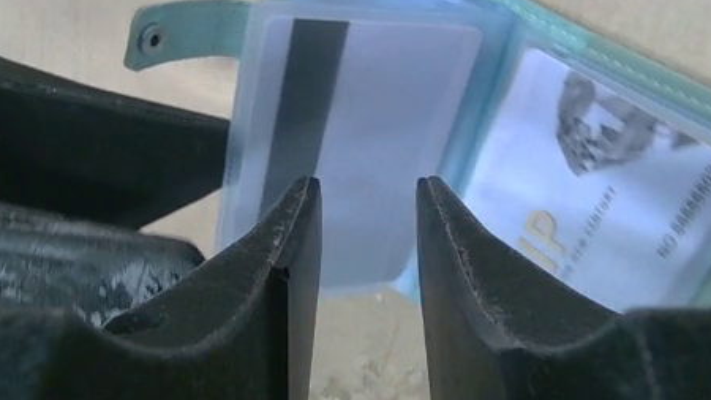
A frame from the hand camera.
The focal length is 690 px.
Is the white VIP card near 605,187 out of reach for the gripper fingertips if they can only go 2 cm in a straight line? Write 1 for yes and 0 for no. 1
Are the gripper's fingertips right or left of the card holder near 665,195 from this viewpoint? left
